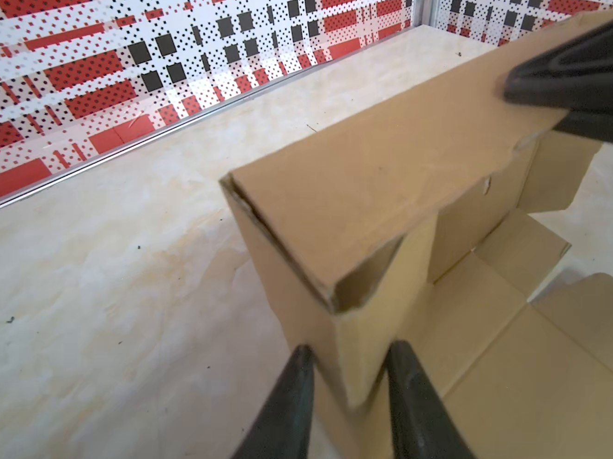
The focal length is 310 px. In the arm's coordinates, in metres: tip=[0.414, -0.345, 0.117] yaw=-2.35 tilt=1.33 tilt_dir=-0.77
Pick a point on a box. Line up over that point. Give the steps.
Box: pixel (361, 180)
Where the gripper would land: (356, 448)
Offset right in the picture ≈ 0.005 m
Offset up in the picture ≈ 0.022 m
Picture right, in the arm's axes = (cos(yaw), sin(yaw)) = (cos(-2.35), sin(-2.35)) = (-0.703, -0.711)
Picture up, in the arm's axes = (-sin(yaw), cos(yaw)) = (0.711, -0.703)
Move = offset right · picture right + offset up · picture up = 0.005 · (-0.703, -0.711) + 0.022 · (0.711, -0.703) = (0.012, -0.019) m
Target = tip + move = (0.414, -0.345) + (0.012, -0.019) = (0.426, -0.364) m
Length of the move = √(0.012² + (-0.019)²) = 0.022 m
Lined up to begin with (within 0.02 m)? 0.022 ≥ 0.02, so no
